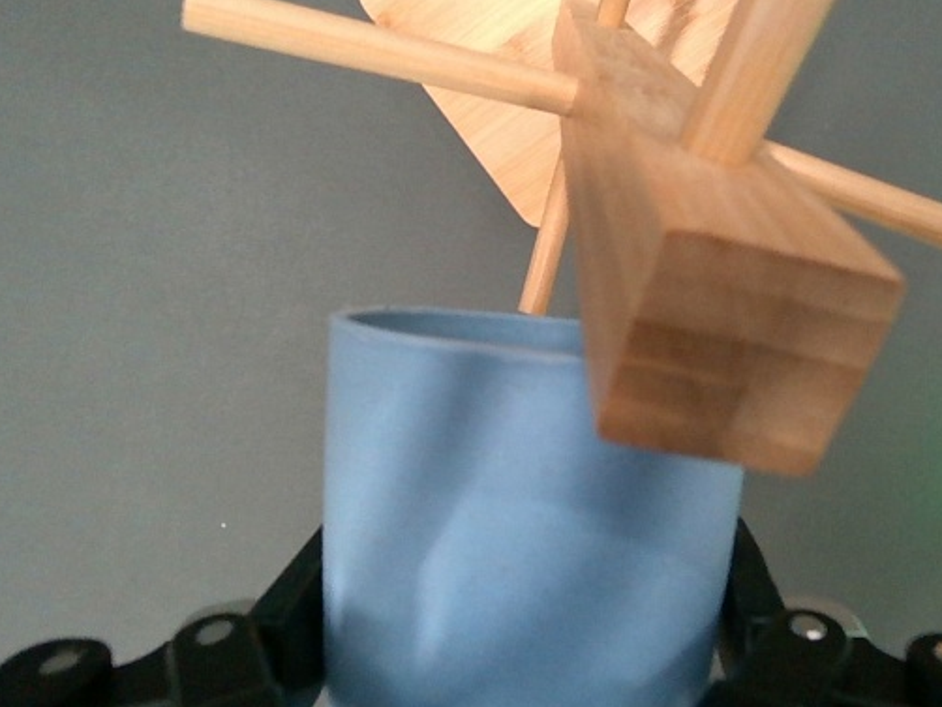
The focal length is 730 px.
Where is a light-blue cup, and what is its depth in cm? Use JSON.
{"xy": [526, 569], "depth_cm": 9.8}
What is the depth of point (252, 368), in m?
0.458
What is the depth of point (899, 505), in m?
0.528
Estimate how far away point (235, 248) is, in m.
0.424
